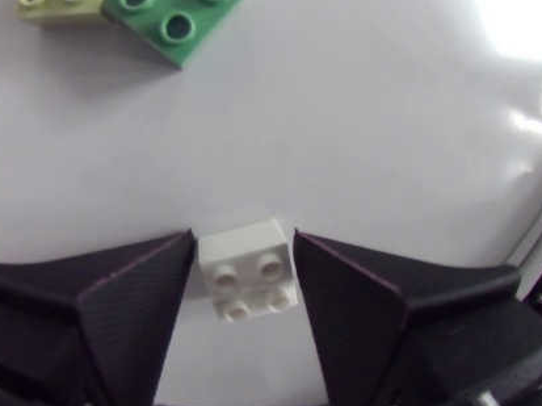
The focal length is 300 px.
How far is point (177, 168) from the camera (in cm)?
10.7
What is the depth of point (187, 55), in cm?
8.1
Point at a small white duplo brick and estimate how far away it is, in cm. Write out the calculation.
Location: (247, 272)
Opposite edges: (204, 284), (291, 261)
Apparent span = √((291 - 204)² + (284 - 261)²) = 90 px
True span ≈ 3.2 cm
Distance = focal length × true span / apparent span = 300 × 3.2 / 90 = 10.7 cm
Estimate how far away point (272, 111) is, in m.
0.107
